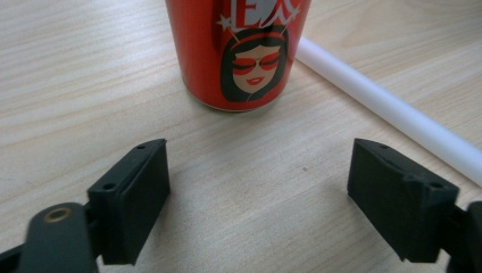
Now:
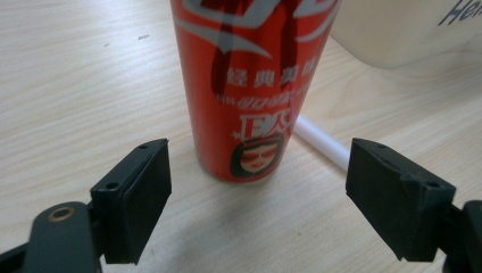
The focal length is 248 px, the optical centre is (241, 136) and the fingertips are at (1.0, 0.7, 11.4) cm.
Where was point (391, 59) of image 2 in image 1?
out of view
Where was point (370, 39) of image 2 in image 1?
out of view
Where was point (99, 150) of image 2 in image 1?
[69, 78]
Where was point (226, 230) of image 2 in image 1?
[217, 164]
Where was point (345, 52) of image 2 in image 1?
out of view
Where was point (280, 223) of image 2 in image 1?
[282, 158]
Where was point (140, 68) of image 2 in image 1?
out of view
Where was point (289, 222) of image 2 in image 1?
[293, 156]
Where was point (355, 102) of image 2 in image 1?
[373, 31]
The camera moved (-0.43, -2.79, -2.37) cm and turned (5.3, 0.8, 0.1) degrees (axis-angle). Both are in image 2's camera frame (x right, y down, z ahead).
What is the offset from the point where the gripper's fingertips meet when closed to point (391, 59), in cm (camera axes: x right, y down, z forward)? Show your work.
In image 1: out of view, so can't triangulate
Depth: about 21.1 cm
Right of the camera: about 13.0 cm
Down from the camera: about -6.6 cm
Offset = (right, down, depth) - fingertips = (13.0, -6.6, 21.1) - (1.0, 0.7, 11.4) = (12.0, -7.3, 9.7) cm
Between the fingers? no
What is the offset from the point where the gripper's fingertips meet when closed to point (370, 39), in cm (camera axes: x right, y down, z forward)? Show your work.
In image 1: out of view, so can't triangulate
Depth: about 20.8 cm
Right of the camera: about 10.9 cm
Down from the camera: about -8.3 cm
Offset = (right, down, depth) - fingertips = (10.9, -8.3, 20.8) - (1.0, 0.7, 11.4) = (9.9, -9.0, 9.4) cm
Between the fingers? no
